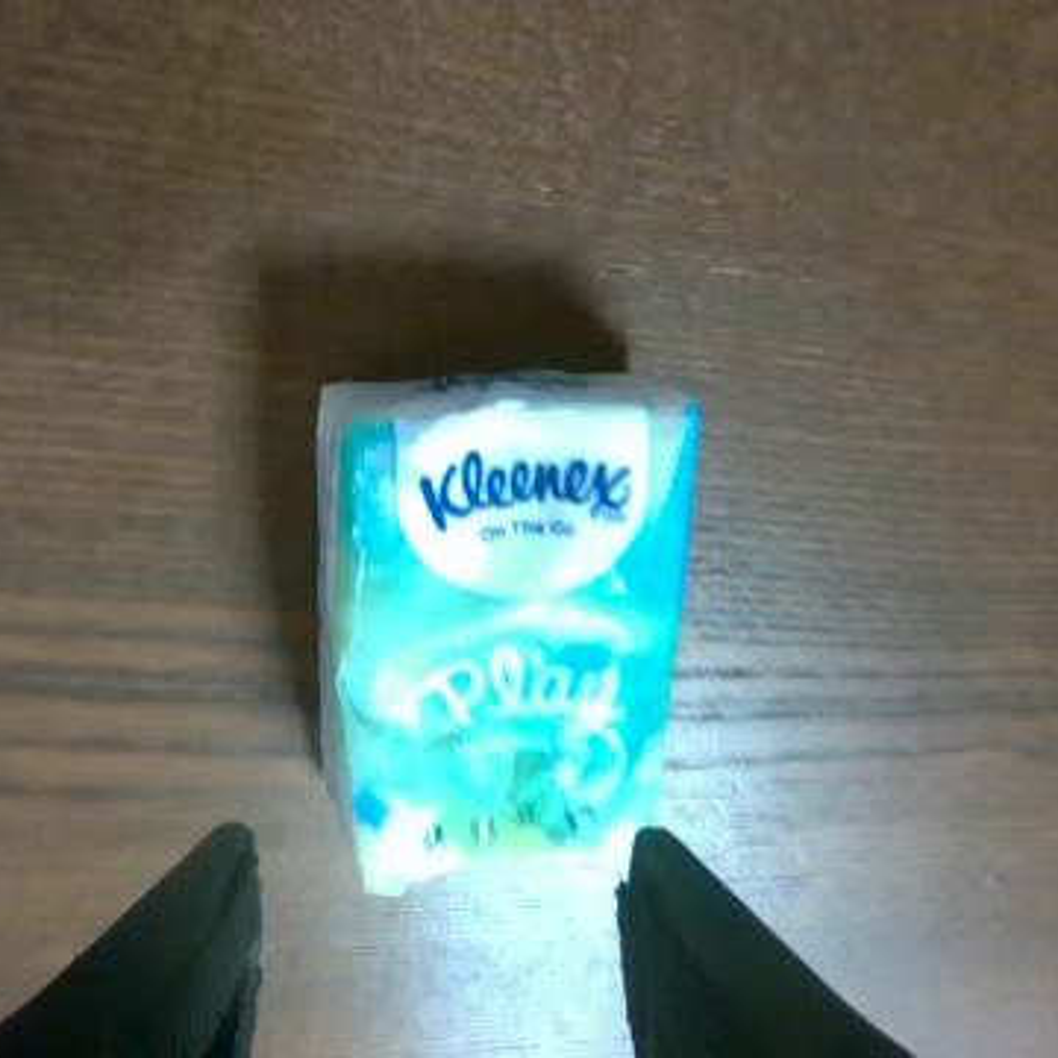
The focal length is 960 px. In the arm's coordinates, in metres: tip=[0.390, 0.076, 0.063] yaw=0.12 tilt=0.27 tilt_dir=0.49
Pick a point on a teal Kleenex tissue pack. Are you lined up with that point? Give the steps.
Teal Kleenex tissue pack: pixel (501, 483)
Where the gripper would land: (363, 678)
Gap right in the picture: about 0.018 m
Gap up in the picture: about 0.028 m
Picture right, in the arm's axes = (cos(yaw), sin(yaw)) = (cos(0.12), sin(0.12)) = (0.993, 0.120)
Picture up, in the arm's axes = (-sin(yaw), cos(yaw)) = (-0.120, 0.993)
Move = gap right * picture right + gap up * picture up = 0.018 * (0.993, 0.120) + 0.028 * (-0.120, 0.993) = (0.015, 0.030) m
New position = tip + move = (0.390, 0.076) + (0.015, 0.030) = (0.405, 0.106) m
Distance to move = sqrt(0.015^2 + 0.030^2) = 0.034 m
Lined up (within 0.02 m)? 0.034 >= 0.02, so no
